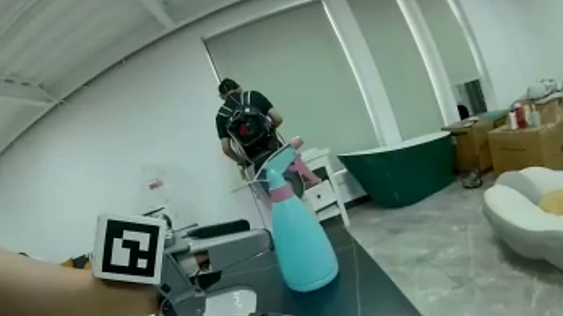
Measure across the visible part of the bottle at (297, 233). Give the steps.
True span ≈ 19.2 cm
Opposite edges: (273, 158), (316, 289)
Span in pixels = √((316 - 273)² + (289 - 158)²) = 138 px
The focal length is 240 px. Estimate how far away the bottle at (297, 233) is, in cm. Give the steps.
Distance = focal length · true span / span in pixels = 240 · 19.2 / 138 = 33.4 cm
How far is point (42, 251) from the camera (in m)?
3.073
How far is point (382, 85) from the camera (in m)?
2.622
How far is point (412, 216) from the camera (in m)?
2.010
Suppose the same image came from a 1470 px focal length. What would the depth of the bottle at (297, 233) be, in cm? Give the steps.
Distance = focal length · true span / span in pixels = 1470 · 19.2 / 138 = 204.5 cm
